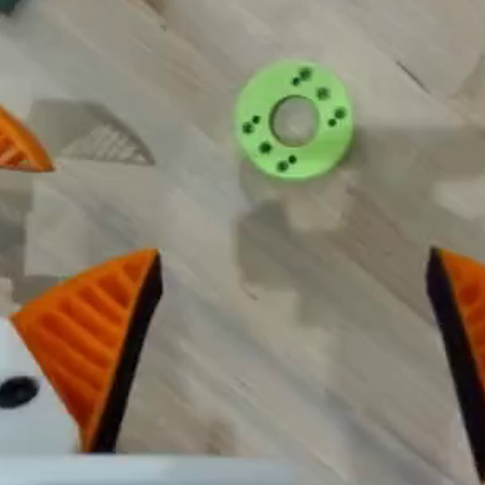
The physical width of the disc comes out to 3.4 inches.
